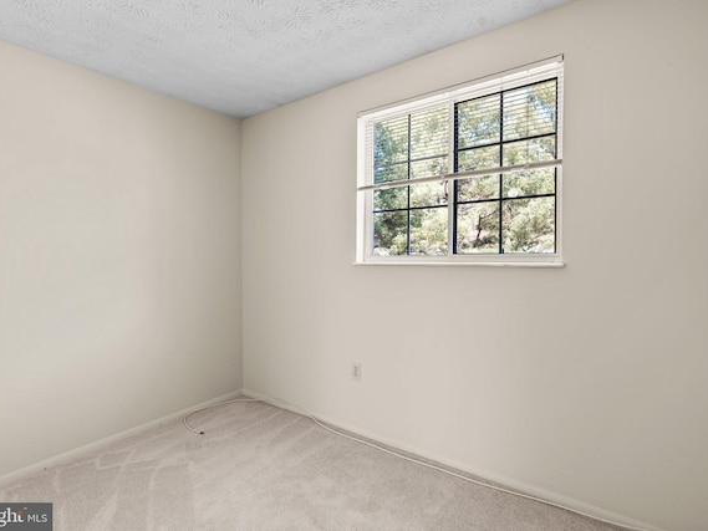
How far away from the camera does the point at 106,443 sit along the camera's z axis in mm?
2527

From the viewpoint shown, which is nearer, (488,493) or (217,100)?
(488,493)

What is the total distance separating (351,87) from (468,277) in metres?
1.46

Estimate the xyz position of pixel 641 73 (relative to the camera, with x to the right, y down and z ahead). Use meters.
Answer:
(1.20, -0.80, 1.66)

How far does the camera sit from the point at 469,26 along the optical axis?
2.00 m

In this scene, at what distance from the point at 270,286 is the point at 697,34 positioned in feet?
9.06

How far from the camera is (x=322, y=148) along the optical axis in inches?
110

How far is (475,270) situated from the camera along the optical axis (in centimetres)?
212

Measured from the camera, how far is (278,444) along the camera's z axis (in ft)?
8.13

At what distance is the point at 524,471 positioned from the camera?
1.97 metres

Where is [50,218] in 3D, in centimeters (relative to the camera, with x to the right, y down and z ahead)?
(-168, -26, 230)

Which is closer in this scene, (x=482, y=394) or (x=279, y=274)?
(x=482, y=394)

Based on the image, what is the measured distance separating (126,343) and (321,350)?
126 cm

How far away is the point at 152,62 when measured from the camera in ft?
7.74

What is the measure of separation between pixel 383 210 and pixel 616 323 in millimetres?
1436

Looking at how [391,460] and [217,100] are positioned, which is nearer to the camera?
[391,460]

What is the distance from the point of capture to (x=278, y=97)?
287cm

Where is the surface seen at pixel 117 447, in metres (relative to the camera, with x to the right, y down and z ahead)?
(-1.43, 1.10, 2.49)

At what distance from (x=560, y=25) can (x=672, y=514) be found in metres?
2.16

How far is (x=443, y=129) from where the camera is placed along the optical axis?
7.63 feet

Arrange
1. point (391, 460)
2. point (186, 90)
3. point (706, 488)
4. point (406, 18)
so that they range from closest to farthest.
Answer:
point (706, 488) < point (406, 18) < point (391, 460) < point (186, 90)

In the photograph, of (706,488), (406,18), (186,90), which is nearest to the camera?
(706,488)

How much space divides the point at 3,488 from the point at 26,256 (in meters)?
1.17
